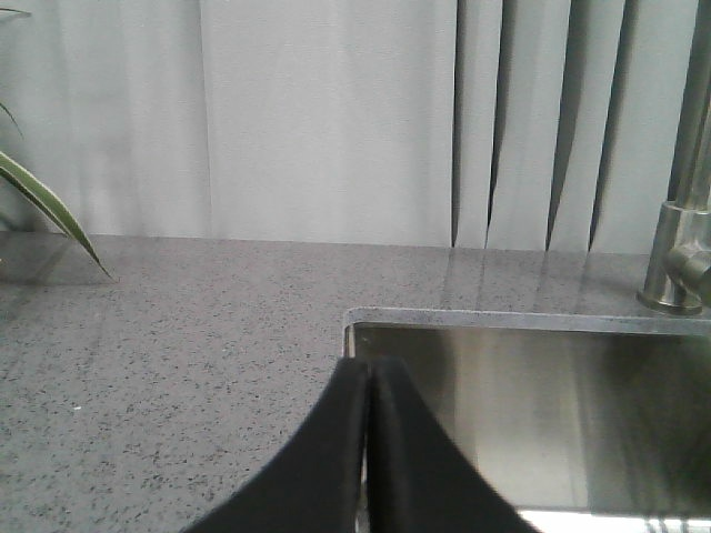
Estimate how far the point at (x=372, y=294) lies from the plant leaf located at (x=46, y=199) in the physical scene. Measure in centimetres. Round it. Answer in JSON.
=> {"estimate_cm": 28}
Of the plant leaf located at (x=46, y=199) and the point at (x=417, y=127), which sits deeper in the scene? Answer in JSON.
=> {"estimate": "point at (x=417, y=127)"}
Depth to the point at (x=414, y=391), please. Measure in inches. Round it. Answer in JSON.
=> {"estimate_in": 4}
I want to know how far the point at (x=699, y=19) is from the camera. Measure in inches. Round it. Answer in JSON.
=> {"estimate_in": 20}
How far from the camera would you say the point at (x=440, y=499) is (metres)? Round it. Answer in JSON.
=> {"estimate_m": 0.06}
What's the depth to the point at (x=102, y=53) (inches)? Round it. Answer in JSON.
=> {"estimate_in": 22}
